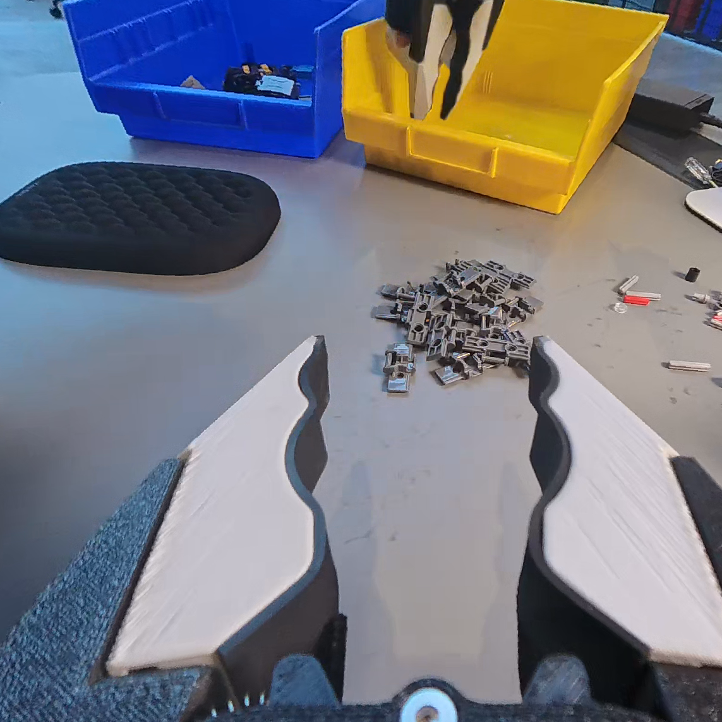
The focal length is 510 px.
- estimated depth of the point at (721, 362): 27.4 centimetres
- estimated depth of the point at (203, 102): 47.0 centimetres
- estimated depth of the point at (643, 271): 34.6 centimetres
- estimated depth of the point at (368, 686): 16.9 centimetres
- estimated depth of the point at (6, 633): 19.5 centimetres
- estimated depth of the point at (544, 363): 11.9 centimetres
